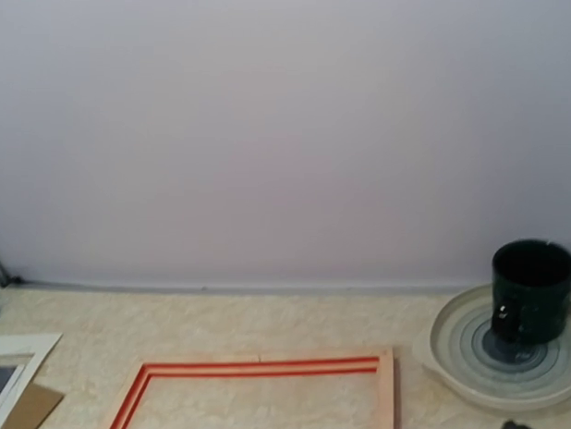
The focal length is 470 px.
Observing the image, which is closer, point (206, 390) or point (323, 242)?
point (206, 390)

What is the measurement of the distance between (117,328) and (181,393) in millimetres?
205

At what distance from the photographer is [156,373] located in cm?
58.6

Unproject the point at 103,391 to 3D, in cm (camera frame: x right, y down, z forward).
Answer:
(-24.2, 23.7, 58.4)

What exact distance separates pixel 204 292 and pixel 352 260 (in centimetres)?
24.4

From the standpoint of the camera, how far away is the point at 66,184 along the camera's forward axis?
75.3cm

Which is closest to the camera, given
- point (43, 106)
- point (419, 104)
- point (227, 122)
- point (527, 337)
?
point (527, 337)

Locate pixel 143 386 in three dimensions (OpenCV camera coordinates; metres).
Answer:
(-0.183, 0.221, 0.575)

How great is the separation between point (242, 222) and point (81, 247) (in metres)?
0.343

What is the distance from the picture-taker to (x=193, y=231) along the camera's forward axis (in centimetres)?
71.9

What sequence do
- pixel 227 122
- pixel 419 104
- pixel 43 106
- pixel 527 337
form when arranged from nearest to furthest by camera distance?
pixel 527 337
pixel 419 104
pixel 227 122
pixel 43 106

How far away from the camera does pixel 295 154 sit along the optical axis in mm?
601

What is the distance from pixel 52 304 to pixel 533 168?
81.3 cm

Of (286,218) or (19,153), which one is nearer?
(286,218)

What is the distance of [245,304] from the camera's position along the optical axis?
0.686m

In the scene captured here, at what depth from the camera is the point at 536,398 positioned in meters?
0.408

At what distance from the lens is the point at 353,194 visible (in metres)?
0.605

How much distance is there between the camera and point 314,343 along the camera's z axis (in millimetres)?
583

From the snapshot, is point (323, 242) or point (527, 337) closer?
point (527, 337)

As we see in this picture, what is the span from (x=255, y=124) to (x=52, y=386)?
46.7cm

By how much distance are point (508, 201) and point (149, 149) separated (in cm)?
49.1

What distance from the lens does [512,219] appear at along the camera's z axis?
557 millimetres

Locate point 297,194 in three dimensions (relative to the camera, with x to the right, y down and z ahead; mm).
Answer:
(15, -27, 631)
